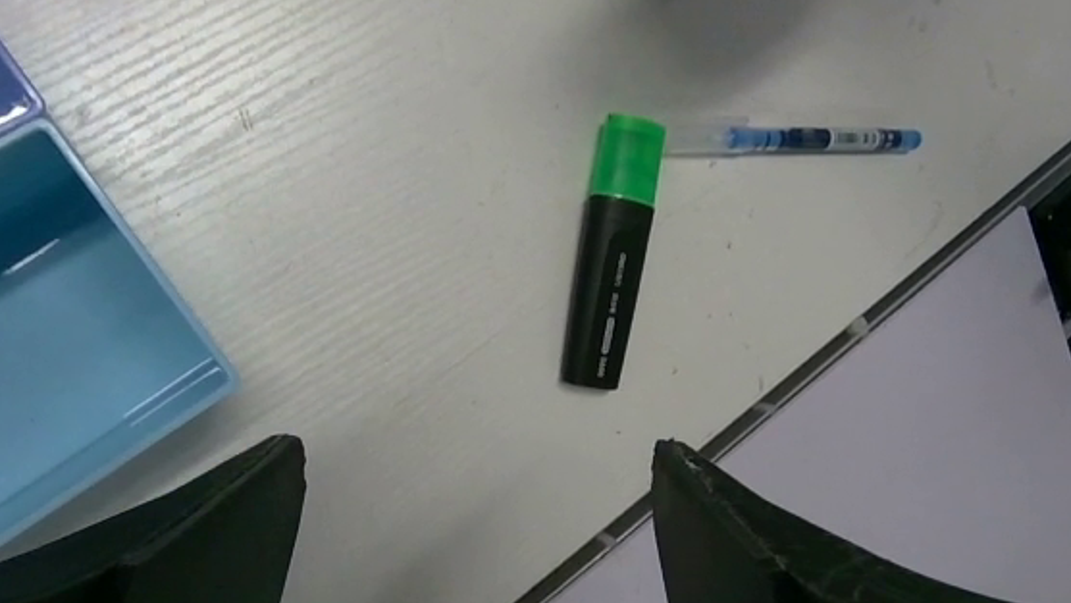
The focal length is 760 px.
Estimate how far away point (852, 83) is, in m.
0.34
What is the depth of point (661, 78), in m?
0.31
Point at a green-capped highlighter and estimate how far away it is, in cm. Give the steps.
Location: (625, 164)
Edges: (588, 385), (636, 118)
Size in pixels = sqrt((636 - 588)**2 + (385 - 118)**2) = 271 px
Actual size ~ 10.3 cm
Depth = focal length * actual size / size in pixels = 760 * 10.3 / 271 = 28.9 cm
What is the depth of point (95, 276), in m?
0.23
